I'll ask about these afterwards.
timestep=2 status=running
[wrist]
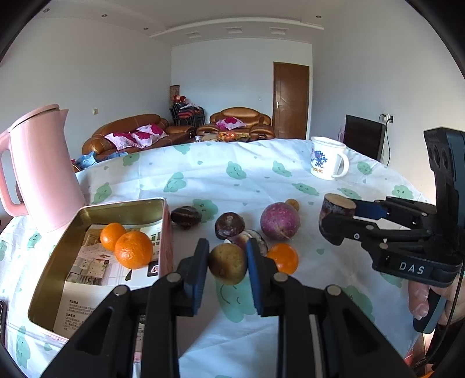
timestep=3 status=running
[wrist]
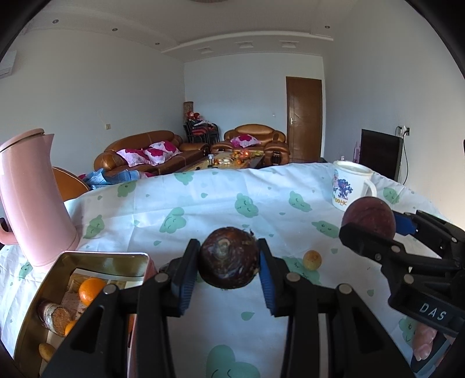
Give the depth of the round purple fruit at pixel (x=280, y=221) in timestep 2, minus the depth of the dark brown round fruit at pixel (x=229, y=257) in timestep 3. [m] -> 0.11
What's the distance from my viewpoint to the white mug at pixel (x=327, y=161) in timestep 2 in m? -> 0.38
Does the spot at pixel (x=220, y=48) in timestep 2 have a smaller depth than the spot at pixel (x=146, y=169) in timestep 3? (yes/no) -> No
